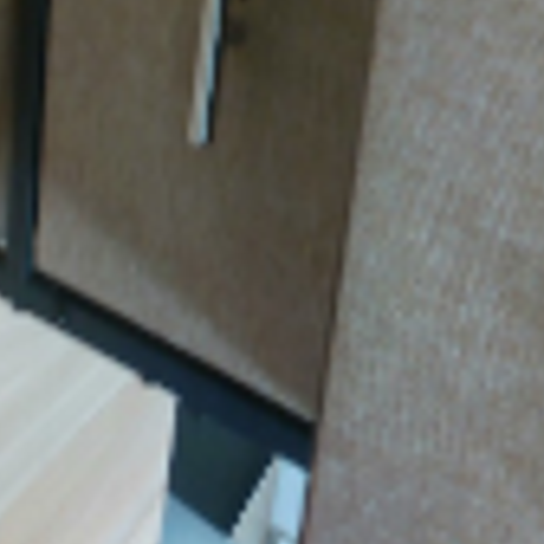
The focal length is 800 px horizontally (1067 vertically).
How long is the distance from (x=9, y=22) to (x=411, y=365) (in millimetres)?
311

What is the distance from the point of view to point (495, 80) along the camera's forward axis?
0.627 feet

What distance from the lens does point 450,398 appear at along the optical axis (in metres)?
0.214

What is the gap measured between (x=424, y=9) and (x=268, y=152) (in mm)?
185

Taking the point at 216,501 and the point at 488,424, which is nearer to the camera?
the point at 488,424

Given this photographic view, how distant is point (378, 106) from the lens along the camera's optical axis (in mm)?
203

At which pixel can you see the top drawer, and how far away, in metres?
(191,93), 0.384 metres

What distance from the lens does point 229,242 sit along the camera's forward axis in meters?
0.391

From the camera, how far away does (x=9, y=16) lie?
0.435 m

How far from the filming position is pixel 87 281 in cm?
42.7

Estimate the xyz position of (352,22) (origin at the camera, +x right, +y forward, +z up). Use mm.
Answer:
(36, 350, 82)

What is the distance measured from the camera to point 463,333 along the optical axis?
0.684 feet

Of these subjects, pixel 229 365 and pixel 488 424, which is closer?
pixel 488 424

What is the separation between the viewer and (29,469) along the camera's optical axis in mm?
562

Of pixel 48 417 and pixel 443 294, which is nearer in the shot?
pixel 443 294

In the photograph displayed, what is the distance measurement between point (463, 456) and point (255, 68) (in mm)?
196

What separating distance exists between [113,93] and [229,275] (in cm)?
9.1

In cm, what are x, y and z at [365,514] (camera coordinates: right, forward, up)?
(2.7, 23.2, -5.1)
